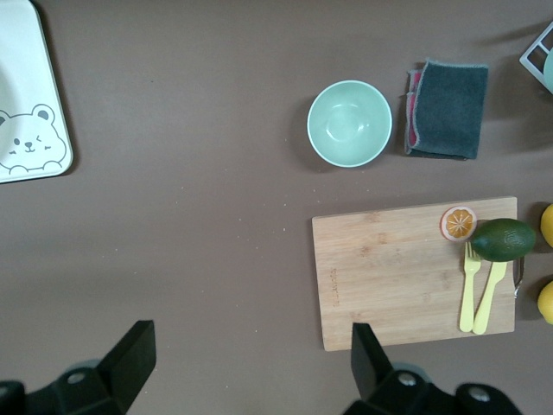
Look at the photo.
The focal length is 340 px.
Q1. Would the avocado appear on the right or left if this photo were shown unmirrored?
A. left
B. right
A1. B.

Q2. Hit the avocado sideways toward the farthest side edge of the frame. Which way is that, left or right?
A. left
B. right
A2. A.

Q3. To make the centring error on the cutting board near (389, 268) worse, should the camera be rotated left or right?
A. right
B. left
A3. B.

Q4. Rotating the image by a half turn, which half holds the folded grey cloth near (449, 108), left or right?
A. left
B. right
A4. A.

